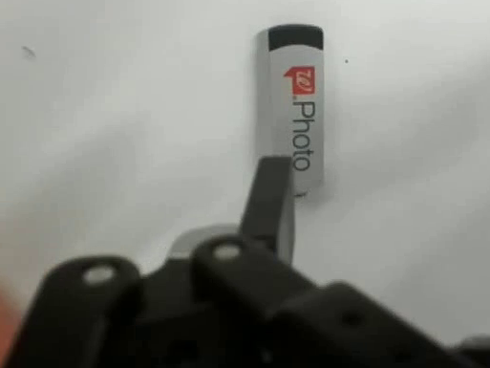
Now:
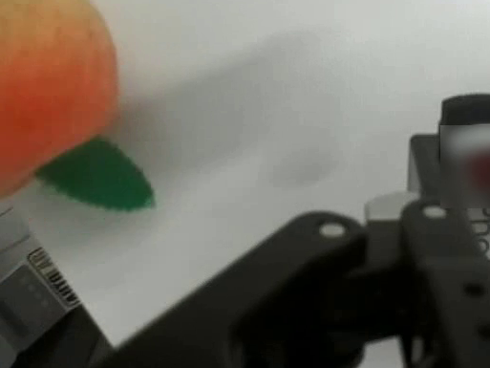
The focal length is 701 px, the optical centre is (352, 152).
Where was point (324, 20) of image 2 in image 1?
[192, 211]
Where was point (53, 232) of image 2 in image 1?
out of view
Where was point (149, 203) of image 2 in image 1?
out of view
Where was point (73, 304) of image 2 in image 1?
out of view
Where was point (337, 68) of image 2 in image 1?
hidden
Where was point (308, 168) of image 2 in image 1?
hidden
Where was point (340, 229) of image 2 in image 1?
on the gripper
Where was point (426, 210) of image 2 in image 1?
on the gripper
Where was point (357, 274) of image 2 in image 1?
on the gripper
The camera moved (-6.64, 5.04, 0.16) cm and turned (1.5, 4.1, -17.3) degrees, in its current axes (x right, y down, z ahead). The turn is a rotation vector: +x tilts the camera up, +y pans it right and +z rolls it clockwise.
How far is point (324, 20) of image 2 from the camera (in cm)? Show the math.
Match in image 1: (192, 211)
Lens distortion: small
Corrected for the turn = (192, 211) rotated by (-1.5, -4.1, 17.3) degrees = (125, 172)
Disparity in x = 125 - 324 = -199 px
Pixels from centre = 125 - 352 = -227 px
Depth = (focal length * move right - pixels from centre * move ahead) / disparity = (701 * (-6.64) - (-227) * 0.16) / (-199) = (-4654.64 - (-36.32)) / (-199) = -4618.32 / (-199) = 23.2 cm
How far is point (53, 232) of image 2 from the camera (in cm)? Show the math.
Match in image 1: out of view, so can't triangulate
Depth: about 25.8 cm
